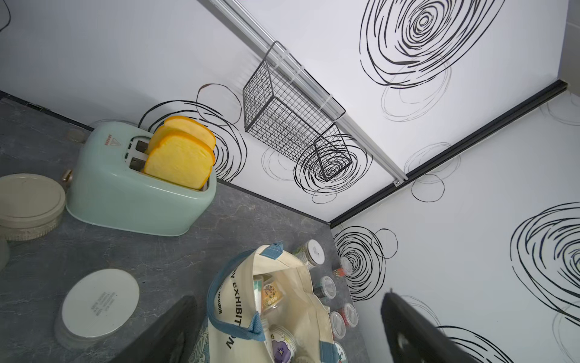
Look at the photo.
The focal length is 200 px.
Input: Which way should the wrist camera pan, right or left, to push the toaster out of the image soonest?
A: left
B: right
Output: B
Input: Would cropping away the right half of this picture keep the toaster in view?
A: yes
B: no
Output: A
